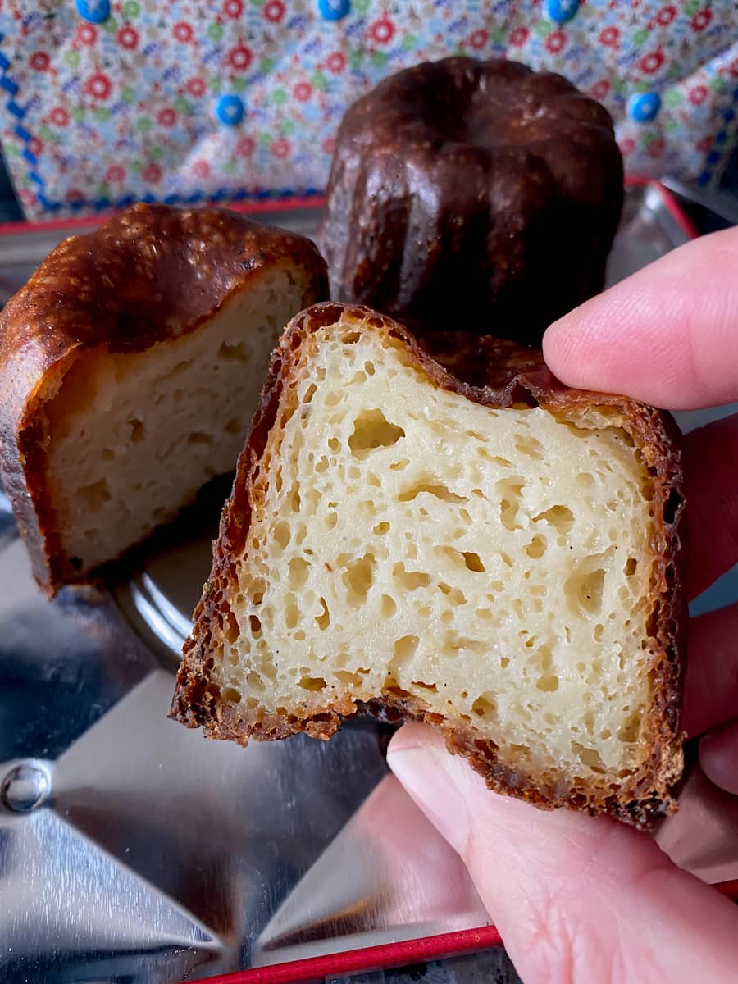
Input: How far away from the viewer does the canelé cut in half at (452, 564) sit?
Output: Depth: 14.6 cm.
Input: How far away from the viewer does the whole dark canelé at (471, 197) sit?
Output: Depth: 19.0 cm.
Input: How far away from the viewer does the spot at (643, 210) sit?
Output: Depth: 25.0 cm.
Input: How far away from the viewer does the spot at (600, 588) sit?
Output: Depth: 14.6 cm.
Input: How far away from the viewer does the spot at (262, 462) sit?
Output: Depth: 14.7 cm.
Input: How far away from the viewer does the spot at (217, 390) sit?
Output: Depth: 18.8 cm.
